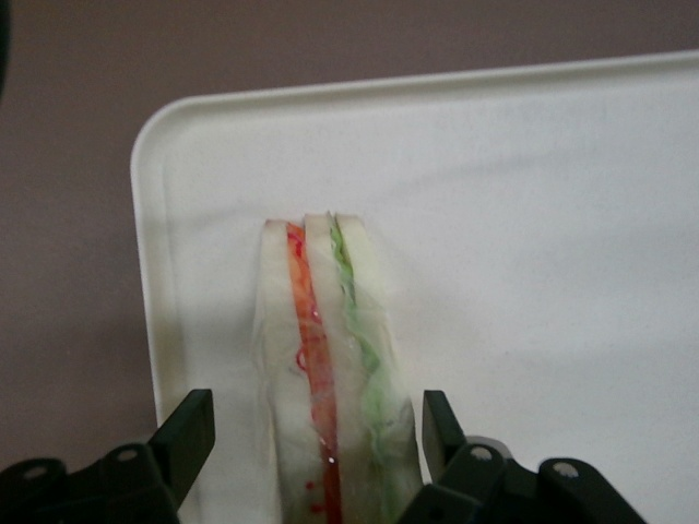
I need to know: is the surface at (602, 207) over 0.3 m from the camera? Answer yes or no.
No

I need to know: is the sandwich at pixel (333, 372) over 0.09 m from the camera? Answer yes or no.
Yes

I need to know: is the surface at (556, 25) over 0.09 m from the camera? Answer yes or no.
Yes

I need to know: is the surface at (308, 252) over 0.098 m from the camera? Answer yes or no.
Yes

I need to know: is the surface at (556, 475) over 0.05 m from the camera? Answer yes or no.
Yes

